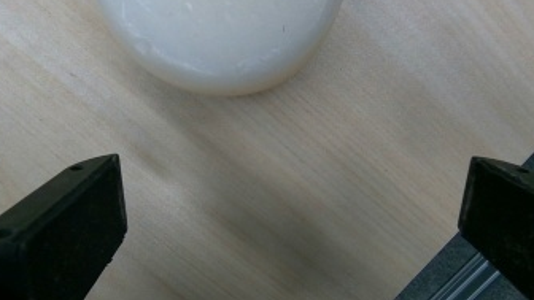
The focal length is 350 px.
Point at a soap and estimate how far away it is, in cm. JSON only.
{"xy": [221, 18], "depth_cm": 8.2}
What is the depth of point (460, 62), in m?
0.13
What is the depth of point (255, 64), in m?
0.09
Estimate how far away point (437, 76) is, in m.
0.13
